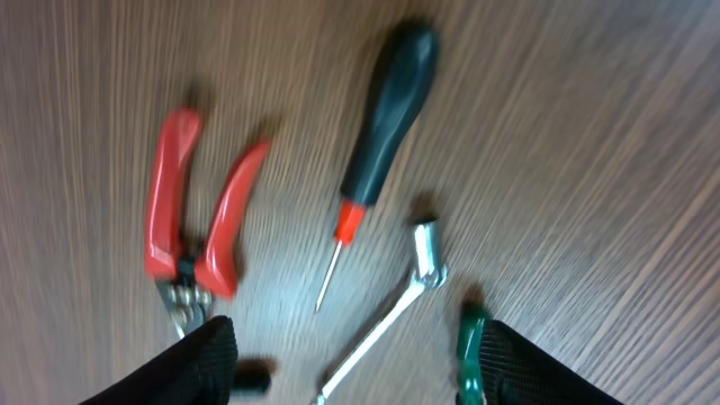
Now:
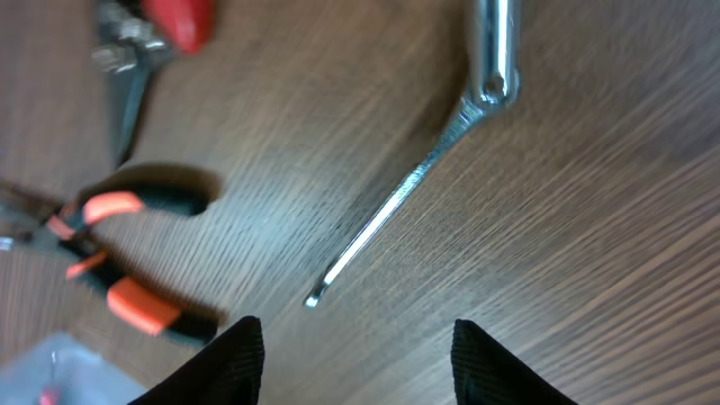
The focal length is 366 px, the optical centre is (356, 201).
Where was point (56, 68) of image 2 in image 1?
[137, 321]
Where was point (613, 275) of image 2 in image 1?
[575, 352]
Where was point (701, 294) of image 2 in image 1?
[640, 349]
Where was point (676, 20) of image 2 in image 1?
[534, 205]
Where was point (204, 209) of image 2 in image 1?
[269, 387]
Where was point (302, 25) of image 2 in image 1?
[299, 260]
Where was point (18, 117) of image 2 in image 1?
[116, 358]
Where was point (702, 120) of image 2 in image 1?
[580, 251]
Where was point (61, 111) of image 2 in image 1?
[146, 347]
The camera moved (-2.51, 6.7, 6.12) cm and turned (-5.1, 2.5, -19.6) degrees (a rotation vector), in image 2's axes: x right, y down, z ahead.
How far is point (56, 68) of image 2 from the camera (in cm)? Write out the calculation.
Same point in image 1: (137, 321)
Lens distortion: small
Without the rotation = (137, 321) rotated by (5.1, -2.5, 19.6) degrees = (96, 206)
Shift in y = 206 - 68 = 138 px
Pixels from centre = 206 - 201 = 5 px
Depth = (focal length × move down - pixels from centre × move ahead) / shift = (366 × 6.7 - 5 × 6.12) / 138 = (2452.2 - 30.6) / 138 = 2421.6 / 138 = 17.5 cm
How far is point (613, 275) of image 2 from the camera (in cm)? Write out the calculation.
Same point in image 1: (575, 352)
Lens distortion: small
Without the rotation = (575, 352) rotated by (5.1, -2.5, 19.6) degrees = (493, 370)
Shift in x = 493 - 613 = -120 px
Pixels from centre = 493 - 356 = 137 px
Depth = (focal length × move right - pixels from centre × move ahead) / shift = (366 × (-2.51) - 137 × 6.12) / (-120) = (-918.66 - 838.44) / (-120) = -1757.1 / (-120) = 14.6 cm
